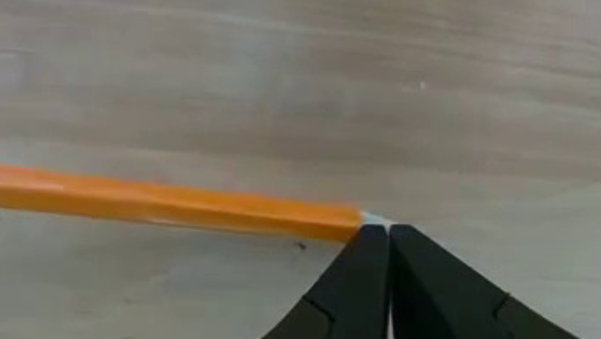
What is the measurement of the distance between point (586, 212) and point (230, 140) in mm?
72

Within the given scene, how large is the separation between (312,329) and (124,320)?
0.233ft

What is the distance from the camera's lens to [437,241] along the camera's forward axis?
4.52 inches

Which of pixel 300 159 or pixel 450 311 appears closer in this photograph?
pixel 450 311

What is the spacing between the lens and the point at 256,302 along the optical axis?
0.122 metres

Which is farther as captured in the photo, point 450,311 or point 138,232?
point 138,232

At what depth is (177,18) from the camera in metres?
0.106

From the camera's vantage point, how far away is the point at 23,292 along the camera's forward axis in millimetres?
125

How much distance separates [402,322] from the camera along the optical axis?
92 millimetres

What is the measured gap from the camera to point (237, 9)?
0.105 meters

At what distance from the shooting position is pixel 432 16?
10.2cm

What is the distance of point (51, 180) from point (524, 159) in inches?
3.63

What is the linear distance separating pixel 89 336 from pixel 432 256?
0.079 metres

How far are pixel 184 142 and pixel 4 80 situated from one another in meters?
0.035

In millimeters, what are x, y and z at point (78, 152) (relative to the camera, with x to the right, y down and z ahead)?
(-43, -3, 115)

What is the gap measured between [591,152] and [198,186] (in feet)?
0.252

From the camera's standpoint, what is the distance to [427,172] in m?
0.111

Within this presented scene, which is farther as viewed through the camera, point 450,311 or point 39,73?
point 39,73

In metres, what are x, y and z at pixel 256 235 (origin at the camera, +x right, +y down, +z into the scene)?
(-0.009, 0.013, 0.117)

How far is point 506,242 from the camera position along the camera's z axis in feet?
0.373

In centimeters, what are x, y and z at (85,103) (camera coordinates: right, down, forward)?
(-4.1, -1.3, 11.2)
